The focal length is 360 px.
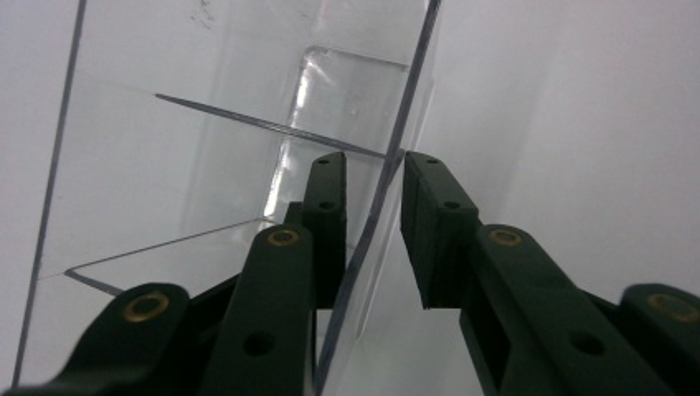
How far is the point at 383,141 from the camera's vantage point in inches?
6.34

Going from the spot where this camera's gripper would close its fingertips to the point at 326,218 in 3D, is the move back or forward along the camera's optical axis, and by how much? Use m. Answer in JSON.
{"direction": "back", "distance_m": 0.028}

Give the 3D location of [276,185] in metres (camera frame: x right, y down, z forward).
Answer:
(-0.036, -0.006, 0.177)

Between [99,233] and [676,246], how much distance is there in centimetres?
27.8

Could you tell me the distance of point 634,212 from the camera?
14.0 cm

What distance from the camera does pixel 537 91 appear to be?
145 mm

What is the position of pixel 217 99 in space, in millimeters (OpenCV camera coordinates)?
(-67, -50, 180)

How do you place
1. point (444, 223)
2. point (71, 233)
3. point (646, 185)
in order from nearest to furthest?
1. point (444, 223)
2. point (646, 185)
3. point (71, 233)

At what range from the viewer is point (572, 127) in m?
0.143

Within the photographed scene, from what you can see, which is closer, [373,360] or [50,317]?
[373,360]

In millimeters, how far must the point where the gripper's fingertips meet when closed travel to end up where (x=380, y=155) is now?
54

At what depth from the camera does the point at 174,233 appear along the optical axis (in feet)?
0.642

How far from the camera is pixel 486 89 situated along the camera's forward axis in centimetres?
15.0

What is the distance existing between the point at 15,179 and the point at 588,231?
0.310m

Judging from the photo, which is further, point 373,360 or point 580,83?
point 373,360

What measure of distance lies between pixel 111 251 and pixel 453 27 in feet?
0.704

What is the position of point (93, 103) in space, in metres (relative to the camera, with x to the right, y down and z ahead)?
(-0.143, -0.053, 0.198)

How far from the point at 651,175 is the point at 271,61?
6.60 inches

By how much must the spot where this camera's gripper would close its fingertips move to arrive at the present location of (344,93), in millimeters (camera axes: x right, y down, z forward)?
(-7, -43, 56)

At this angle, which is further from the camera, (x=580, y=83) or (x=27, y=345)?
(x=27, y=345)

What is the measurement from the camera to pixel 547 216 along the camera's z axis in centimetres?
14.8

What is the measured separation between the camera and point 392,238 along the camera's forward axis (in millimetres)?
164

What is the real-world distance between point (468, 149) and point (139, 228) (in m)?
0.178

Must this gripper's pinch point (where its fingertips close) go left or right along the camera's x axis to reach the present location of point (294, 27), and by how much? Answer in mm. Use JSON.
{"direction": "left", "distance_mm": 31}

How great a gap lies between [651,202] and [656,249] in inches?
0.74

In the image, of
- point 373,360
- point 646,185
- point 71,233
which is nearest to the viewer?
point 646,185

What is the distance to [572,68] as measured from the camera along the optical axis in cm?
14.1
